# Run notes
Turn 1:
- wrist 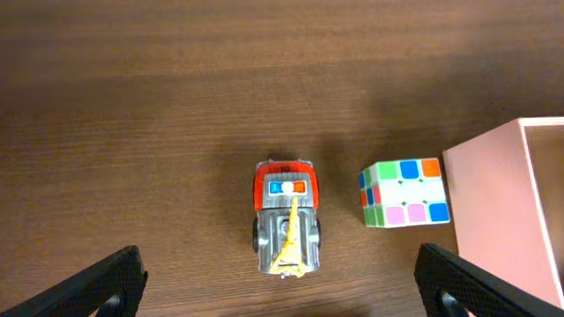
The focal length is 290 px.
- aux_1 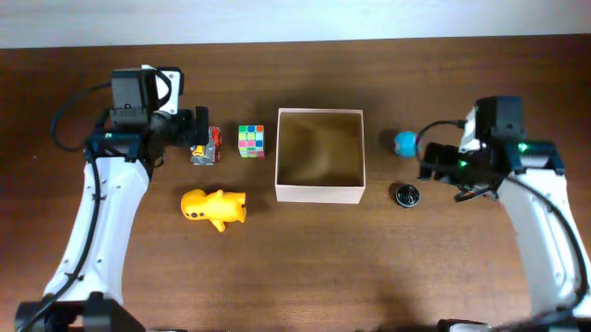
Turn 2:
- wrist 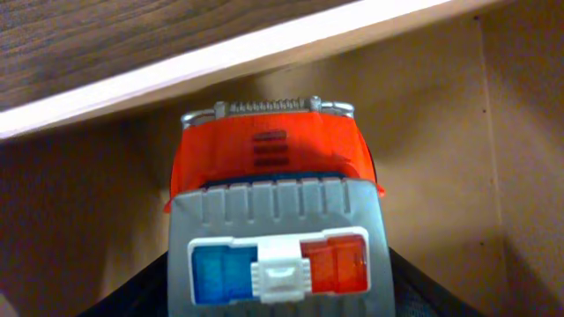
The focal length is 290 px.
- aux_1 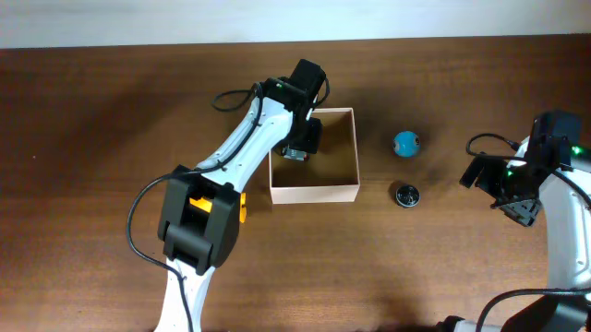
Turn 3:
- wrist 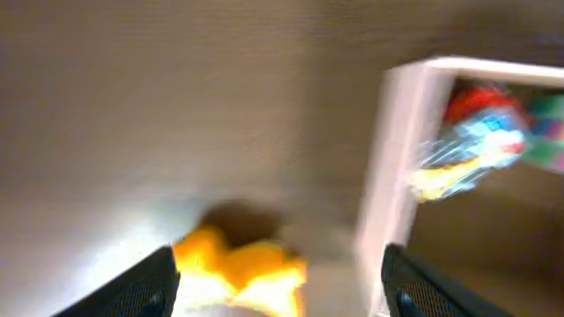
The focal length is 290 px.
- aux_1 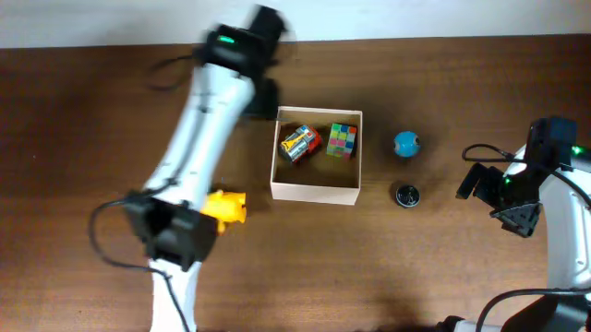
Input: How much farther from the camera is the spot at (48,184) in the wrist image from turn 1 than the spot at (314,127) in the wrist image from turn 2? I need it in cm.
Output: 22.4
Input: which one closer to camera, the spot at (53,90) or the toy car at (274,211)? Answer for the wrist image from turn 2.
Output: toy car at (274,211)
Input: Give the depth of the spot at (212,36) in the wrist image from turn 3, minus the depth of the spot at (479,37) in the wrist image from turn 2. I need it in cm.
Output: 13.3
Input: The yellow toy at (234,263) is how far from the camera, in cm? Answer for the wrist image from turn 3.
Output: 29.4
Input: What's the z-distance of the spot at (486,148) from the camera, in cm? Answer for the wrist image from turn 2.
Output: 15.9
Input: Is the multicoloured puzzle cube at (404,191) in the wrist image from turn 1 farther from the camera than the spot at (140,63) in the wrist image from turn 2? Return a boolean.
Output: True
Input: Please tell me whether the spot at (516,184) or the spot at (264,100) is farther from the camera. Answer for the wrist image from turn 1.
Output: spot at (264,100)
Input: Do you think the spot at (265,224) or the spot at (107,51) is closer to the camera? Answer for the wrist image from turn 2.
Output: spot at (265,224)
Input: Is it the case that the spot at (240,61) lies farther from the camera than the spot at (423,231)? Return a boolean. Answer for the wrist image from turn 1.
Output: True
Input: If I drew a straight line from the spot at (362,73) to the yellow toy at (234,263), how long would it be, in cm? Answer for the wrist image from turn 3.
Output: 22.8
